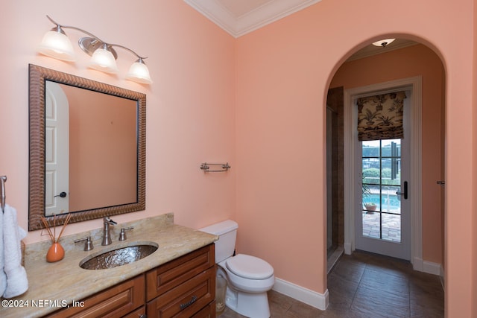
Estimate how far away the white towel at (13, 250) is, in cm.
86.8
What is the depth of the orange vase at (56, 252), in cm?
118.6
